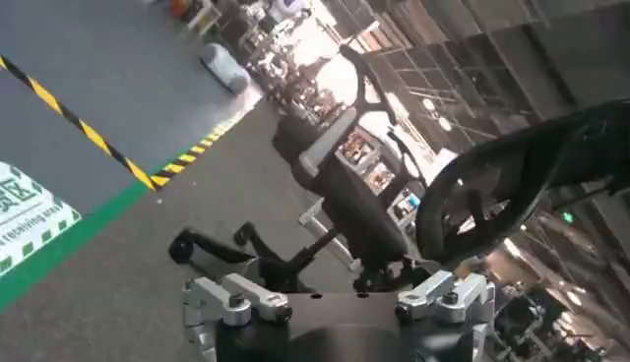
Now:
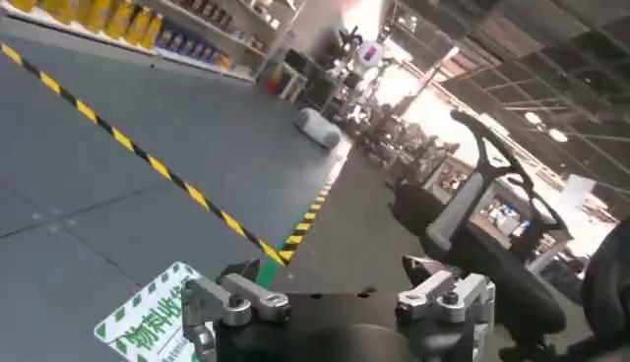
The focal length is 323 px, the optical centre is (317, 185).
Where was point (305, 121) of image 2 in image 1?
[212, 57]
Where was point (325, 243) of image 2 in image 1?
[209, 179]
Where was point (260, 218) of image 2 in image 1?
[134, 140]
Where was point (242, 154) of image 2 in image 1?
[125, 70]
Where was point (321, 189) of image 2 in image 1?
[217, 129]
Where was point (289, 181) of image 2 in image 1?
[180, 112]
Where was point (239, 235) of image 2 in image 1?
[102, 150]
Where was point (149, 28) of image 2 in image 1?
out of view
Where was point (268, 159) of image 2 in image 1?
[158, 85]
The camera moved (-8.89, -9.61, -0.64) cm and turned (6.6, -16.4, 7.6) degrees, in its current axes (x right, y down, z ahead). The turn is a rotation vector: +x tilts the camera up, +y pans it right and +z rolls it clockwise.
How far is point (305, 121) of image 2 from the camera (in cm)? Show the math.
Match in image 1: (212, 57)
Lens distortion: small
Without the rotation = (212, 57) rotated by (-6.6, 16.4, -7.6) degrees = (298, 112)
Parallax in y = 112 - 121 = -9 px, too small to triangulate
Depth ~ 355.3 cm
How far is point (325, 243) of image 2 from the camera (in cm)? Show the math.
Match in image 1: (209, 179)
Lens distortion: small
Without the rotation = (209, 179) rotated by (-6.6, 16.4, -7.6) degrees = (307, 224)
Parallax in y = 224 - 243 = -19 px
Pixels from centre = 224 - 185 = 39 px
Depth = (focal length * move down - pixels from centre * move ahead) / parallax = (323 * (-9.61) - 39 * (-0.64)) / (-19) = (-3104.03 - (-24.96)) / (-19) = -3079.07 / (-19) = 162.1 cm
